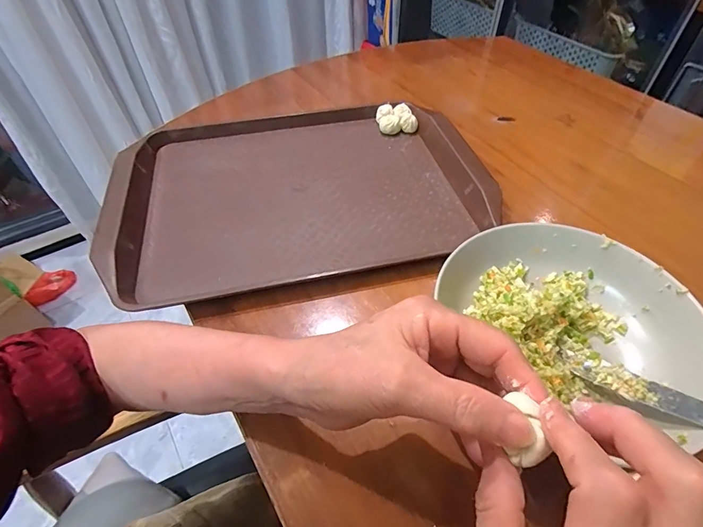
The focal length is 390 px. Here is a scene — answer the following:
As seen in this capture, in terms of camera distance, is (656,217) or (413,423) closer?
(413,423)

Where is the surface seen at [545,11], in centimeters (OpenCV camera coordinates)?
(55.7, -72.3, 112.7)

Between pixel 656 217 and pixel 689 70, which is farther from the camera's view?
pixel 689 70

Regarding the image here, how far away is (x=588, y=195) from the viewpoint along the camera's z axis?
19.44 inches

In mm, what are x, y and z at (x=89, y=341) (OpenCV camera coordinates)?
(-215, 64, 322)

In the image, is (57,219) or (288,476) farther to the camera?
(57,219)

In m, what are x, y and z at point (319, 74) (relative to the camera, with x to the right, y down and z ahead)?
(-0.056, -0.329, 0.682)

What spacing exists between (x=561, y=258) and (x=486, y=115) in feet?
1.037

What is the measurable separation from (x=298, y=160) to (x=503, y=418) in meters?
0.403

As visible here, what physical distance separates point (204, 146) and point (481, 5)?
3.998 ft

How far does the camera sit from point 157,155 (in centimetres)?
51.4

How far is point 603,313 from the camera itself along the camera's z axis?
33.7cm

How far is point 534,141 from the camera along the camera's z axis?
1.793 ft

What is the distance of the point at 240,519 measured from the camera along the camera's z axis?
1.555 ft

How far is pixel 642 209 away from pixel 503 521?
0.463m

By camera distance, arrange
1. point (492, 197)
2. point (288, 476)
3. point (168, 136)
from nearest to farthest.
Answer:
point (288, 476), point (492, 197), point (168, 136)

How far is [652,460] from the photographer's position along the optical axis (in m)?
0.145

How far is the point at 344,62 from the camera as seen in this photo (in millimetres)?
716

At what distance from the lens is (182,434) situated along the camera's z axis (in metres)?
1.087

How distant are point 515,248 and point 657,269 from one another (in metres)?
0.108

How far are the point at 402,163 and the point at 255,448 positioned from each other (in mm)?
370

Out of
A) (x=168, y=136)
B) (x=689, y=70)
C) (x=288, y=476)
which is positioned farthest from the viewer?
(x=689, y=70)

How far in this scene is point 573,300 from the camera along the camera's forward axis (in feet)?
1.059
